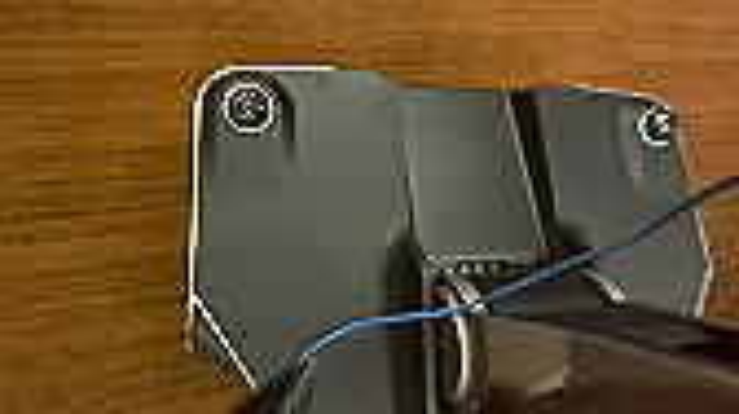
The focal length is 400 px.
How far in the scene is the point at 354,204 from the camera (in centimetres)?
43.0

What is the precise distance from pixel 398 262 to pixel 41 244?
575mm

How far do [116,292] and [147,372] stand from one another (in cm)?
13.5

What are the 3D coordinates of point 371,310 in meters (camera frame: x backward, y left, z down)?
(-0.403, -0.002, 0.105)

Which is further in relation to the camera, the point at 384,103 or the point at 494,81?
the point at 494,81

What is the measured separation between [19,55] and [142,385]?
563 millimetres

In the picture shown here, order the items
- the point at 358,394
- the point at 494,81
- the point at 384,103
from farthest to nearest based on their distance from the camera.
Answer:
1. the point at 494,81
2. the point at 384,103
3. the point at 358,394

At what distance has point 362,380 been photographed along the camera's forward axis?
38.6 cm

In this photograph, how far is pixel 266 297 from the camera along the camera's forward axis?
0.392 metres

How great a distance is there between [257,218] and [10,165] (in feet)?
1.616

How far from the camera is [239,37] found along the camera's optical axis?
0.720m

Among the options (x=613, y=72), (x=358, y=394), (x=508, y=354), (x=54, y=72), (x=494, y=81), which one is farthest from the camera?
(x=613, y=72)

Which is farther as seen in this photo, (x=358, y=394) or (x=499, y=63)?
(x=499, y=63)

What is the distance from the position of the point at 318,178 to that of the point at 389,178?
0.078m

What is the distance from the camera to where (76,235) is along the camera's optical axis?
24.84 inches

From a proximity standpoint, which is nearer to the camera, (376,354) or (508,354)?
(508,354)

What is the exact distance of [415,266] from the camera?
1.385 feet

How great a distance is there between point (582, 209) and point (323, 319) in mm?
349

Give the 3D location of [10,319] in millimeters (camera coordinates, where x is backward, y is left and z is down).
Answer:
(-599, 539, 169)

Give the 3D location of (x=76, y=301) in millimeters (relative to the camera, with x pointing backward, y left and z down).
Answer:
(-621, 455, 147)

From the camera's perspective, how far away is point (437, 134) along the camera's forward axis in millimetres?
517

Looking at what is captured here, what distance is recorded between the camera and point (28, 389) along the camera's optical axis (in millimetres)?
598

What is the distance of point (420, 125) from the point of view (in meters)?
0.514
